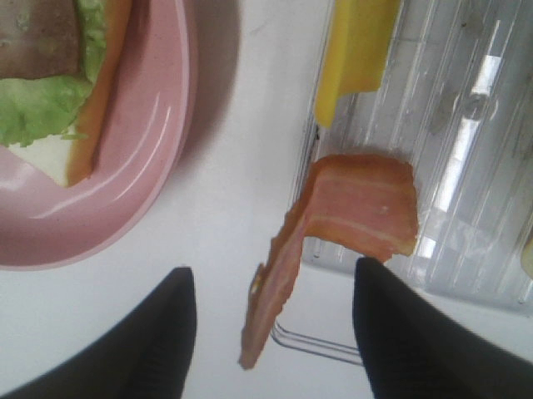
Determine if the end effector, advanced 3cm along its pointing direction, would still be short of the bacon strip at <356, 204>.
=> yes
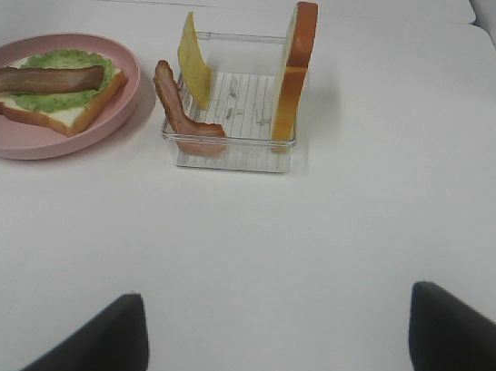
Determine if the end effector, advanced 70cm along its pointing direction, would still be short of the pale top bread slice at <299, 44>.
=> no
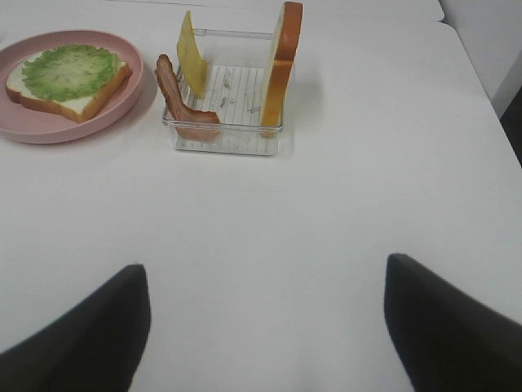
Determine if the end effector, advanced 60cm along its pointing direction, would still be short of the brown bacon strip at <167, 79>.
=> no
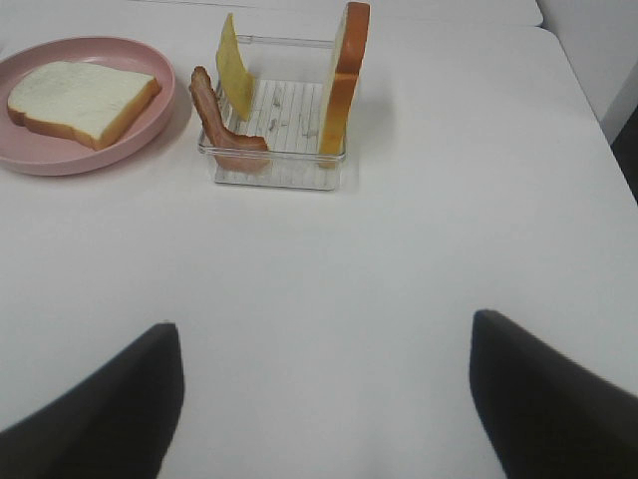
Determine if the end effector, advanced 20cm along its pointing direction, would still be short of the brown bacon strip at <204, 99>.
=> yes
